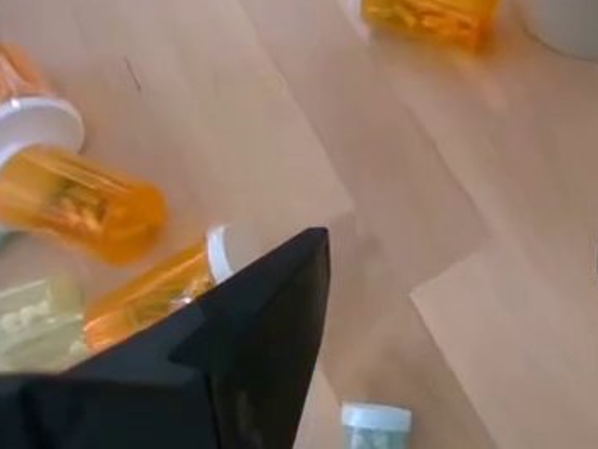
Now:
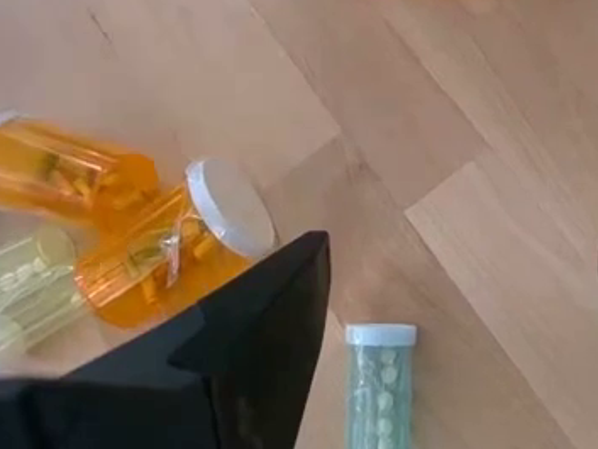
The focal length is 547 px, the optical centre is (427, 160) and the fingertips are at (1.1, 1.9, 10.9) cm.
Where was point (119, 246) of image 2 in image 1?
[128, 299]
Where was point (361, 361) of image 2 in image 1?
[355, 443]
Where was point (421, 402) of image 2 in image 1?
out of view
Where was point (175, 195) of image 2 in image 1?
[192, 255]
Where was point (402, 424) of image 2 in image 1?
out of view
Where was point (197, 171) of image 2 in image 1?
[217, 235]
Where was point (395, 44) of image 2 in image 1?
[414, 130]
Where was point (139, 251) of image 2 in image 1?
[148, 305]
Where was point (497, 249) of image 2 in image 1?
[497, 341]
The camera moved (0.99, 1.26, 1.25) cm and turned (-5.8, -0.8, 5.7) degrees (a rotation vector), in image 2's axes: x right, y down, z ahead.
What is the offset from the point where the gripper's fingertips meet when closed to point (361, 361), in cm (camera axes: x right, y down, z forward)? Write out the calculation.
Match in image 1: (355, 443)
Lens distortion: small
With the camera's turn undone = (355, 443) rotated by (5.8, 0.8, -5.7) degrees = (390, 381)
Shift in x = 390 - 361 = 29 px
Pixels from centre = 390 - 427 = -37 px
Depth = (focal length * move right - pixels from centre * move ahead) / shift = (547 * 0.99 - (-37) * 1.25) / 29 = (541.53 - (-46.25)) / 29 = 587.78 / 29 = 20.3 cm
Right of the camera = (x - centre x) * depth / focal length = (361 - 427) * 20.3 / 547 = -2.4 cm
Down from the camera = (y - centre y) * depth / focal length = (361 - 160) * 20.3 / 547 = 7.5 cm
From the fingertips = (right, down, depth) - fingertips = (-2.4, 7.5, 20.3) - (1.1, 1.9, 10.9) = (-3.5, 5.6, 9.4) cm
Is that point where the fingertips would close? no
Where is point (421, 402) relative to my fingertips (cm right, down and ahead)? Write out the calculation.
Match in image 1: out of view, so can't triangulate
Depth by eye ~ 21.0 cm
Right of the camera = (x - centre x) * depth / focal length = (421 - 427) * 21.0 / 547 = -0.2 cm
Down from the camera = (y - centre y) * depth / focal length = (402 - 160) * 21.0 / 547 = 9.3 cm
From the fingertips = (right, down, depth) - fingertips = (-0.2, 9.3, 21.0) - (1.1, 1.9, 10.9) = (-1.3, 7.4, 10.1) cm
Is that point where the fingertips would close? no
